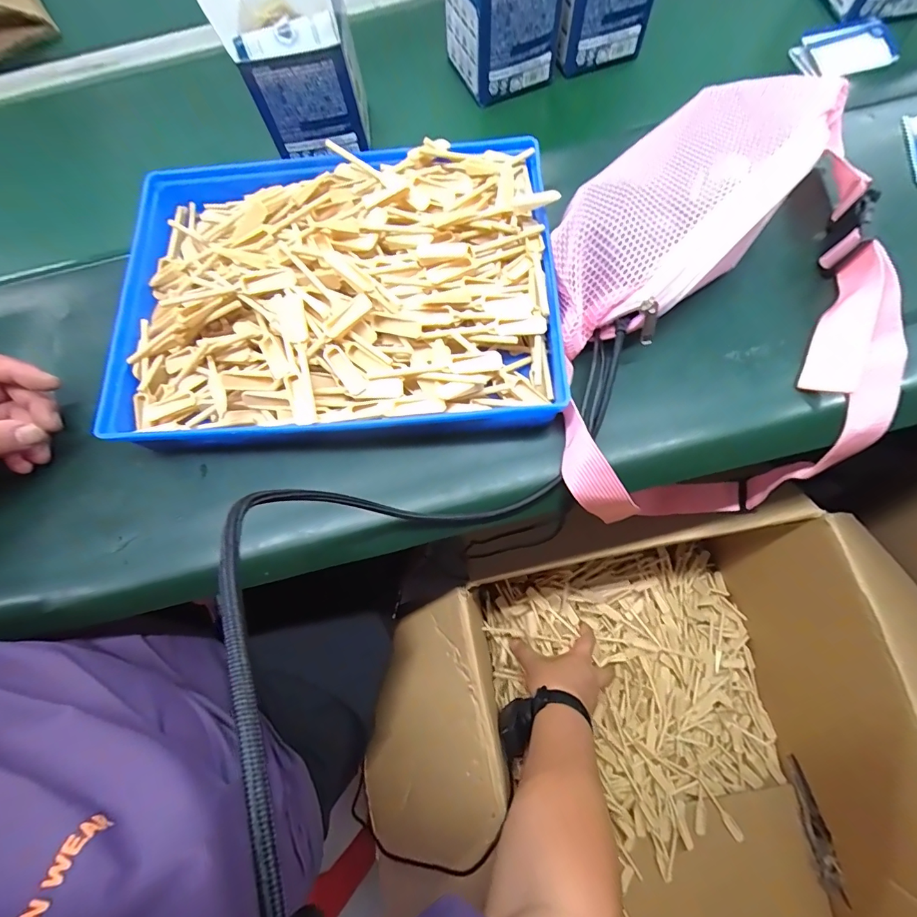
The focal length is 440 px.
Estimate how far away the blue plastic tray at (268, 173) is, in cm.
32.0
